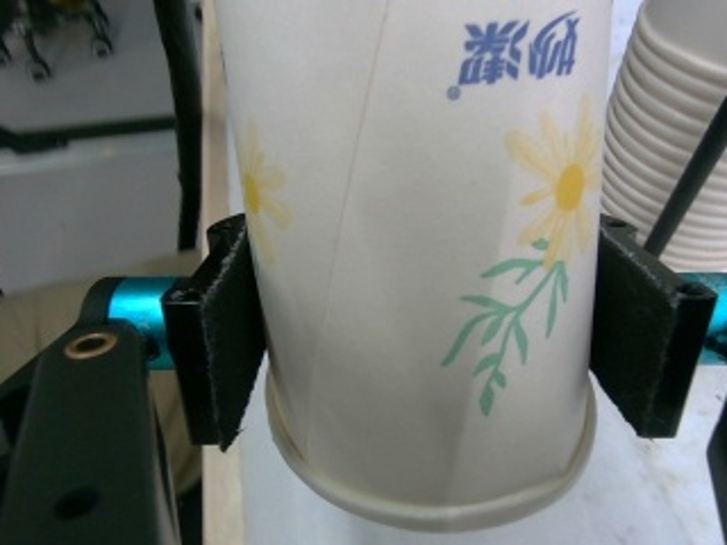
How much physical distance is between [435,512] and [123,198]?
1415mm

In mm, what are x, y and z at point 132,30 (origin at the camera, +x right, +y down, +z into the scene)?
(-876, -921, 1889)

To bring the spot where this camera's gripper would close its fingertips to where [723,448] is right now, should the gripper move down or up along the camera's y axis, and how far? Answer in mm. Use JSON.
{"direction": "down", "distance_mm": 19}

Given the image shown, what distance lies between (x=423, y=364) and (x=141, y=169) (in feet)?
4.900

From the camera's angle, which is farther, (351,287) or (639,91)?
(639,91)

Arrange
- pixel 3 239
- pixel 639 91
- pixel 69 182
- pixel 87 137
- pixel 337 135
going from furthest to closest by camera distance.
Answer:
1. pixel 87 137
2. pixel 69 182
3. pixel 3 239
4. pixel 639 91
5. pixel 337 135

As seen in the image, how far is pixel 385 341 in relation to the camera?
0.245ft

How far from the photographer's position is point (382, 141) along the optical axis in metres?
0.065

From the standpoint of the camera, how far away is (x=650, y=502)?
163 millimetres

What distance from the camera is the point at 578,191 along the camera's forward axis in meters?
0.072

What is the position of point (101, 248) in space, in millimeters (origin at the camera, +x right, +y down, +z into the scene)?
(-632, -58, 1205)

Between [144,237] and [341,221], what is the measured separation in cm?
127.7

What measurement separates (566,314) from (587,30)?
0.041 m

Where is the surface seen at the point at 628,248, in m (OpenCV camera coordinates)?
(0.046, -0.004, 0.085)

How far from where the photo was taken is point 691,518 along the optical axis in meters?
0.159

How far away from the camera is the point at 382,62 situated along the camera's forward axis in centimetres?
6.2

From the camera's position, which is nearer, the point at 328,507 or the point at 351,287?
the point at 351,287

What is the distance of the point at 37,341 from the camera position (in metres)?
0.322

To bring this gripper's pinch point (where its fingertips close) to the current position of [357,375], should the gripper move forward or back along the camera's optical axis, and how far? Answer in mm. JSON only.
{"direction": "back", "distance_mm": 34}

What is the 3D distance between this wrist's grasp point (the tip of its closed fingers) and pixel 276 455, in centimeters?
10.3

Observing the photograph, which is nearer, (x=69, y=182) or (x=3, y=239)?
(x=3, y=239)

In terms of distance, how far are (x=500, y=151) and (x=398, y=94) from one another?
15 millimetres

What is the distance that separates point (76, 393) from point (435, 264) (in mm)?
49

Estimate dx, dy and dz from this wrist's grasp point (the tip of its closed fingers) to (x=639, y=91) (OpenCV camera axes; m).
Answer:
(0.077, -0.064, 0.043)

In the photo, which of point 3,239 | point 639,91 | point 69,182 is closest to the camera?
point 639,91

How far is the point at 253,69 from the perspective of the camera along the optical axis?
0.070m

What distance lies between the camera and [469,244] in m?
0.069
